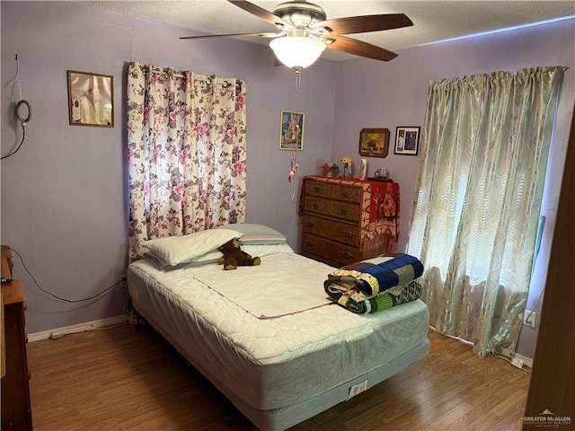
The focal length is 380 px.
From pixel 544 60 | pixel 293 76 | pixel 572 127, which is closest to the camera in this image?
pixel 572 127

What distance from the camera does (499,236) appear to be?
292 cm

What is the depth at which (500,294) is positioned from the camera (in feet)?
9.89

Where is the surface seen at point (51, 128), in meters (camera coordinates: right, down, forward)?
(-1.73, -0.64, 2.82)

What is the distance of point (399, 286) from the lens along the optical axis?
2420 millimetres

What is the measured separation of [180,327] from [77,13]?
237 cm

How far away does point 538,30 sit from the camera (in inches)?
108

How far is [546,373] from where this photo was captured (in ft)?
1.50

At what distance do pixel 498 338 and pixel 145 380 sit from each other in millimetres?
2656

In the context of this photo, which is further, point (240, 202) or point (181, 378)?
point (240, 202)

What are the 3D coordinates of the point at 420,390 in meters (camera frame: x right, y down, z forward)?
(0.89, 1.16, 2.56)

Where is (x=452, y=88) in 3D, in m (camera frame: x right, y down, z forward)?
(1.38, -1.06, 3.21)

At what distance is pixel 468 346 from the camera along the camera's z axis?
3170 mm

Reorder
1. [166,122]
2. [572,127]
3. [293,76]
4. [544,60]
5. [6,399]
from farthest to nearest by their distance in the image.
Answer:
[293,76] → [166,122] → [544,60] → [6,399] → [572,127]

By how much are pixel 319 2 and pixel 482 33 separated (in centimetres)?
142

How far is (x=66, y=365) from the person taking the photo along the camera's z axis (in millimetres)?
2672

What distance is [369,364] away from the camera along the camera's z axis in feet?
7.23

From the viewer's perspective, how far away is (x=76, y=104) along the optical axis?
2891mm

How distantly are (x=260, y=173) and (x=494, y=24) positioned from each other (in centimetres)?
235

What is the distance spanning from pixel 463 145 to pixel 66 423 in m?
3.36

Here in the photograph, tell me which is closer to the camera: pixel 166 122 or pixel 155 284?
pixel 155 284

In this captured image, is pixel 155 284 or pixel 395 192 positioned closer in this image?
pixel 155 284

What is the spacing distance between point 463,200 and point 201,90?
96.1 inches
